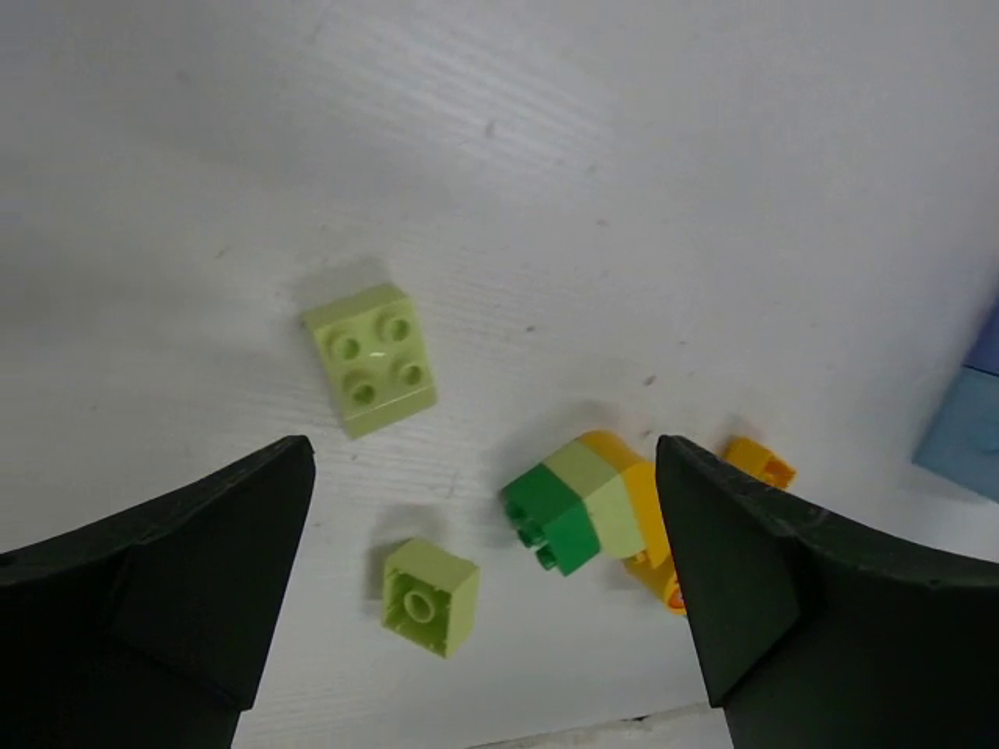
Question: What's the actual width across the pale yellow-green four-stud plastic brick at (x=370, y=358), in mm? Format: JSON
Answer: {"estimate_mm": 31}

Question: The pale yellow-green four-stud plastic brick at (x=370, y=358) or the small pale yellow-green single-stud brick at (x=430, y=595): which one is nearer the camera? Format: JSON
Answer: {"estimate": "pale yellow-green four-stud plastic brick"}

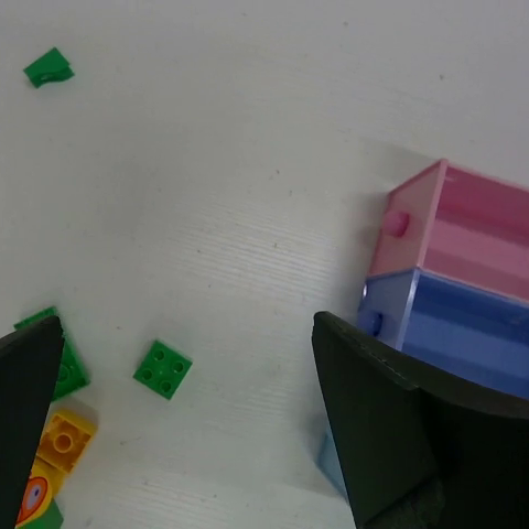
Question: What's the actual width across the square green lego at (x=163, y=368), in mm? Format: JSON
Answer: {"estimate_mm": 31}

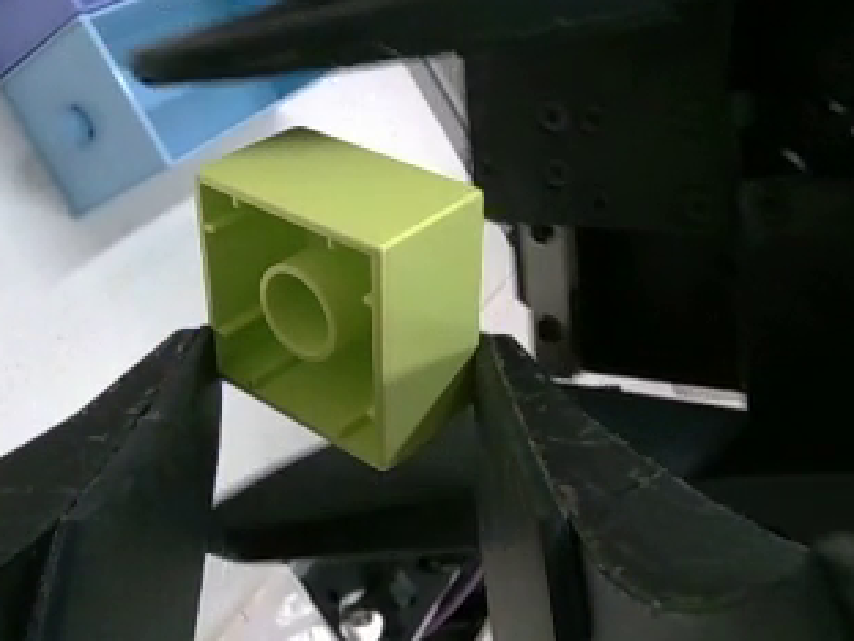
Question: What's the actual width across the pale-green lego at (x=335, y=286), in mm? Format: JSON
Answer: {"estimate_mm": 37}

